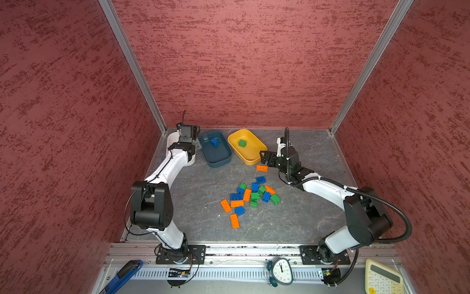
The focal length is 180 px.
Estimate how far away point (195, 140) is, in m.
0.840
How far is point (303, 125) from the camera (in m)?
1.251
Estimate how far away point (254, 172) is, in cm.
102.5
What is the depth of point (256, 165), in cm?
104.1
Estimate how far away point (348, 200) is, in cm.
46.4
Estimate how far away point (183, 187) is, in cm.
96.6
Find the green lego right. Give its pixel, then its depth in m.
(274, 198), 0.899 m
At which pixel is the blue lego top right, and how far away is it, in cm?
(259, 179), 97.5 cm
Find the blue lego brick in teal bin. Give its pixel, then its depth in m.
(214, 141), 1.145 m
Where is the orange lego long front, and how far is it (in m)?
(234, 220), 0.845 m
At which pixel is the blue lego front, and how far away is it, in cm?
(240, 211), 87.8 cm
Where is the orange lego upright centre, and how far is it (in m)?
(247, 191), 0.942 m
